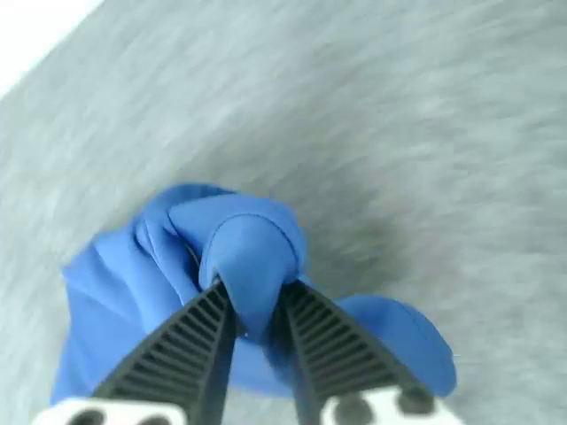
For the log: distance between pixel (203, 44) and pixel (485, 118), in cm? It's about 22.7 cm.
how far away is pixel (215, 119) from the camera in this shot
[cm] I'd say 32.1 cm.
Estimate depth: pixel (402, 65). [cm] Roughly 29.8 cm from the viewpoint.
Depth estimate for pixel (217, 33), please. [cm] Depth: 33.3 cm.
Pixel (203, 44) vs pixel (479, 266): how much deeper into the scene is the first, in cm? Depth difference is 6.5 cm.
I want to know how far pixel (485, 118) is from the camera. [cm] The camera is 28.1 cm from pixel (485, 118).
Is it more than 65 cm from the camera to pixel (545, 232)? no
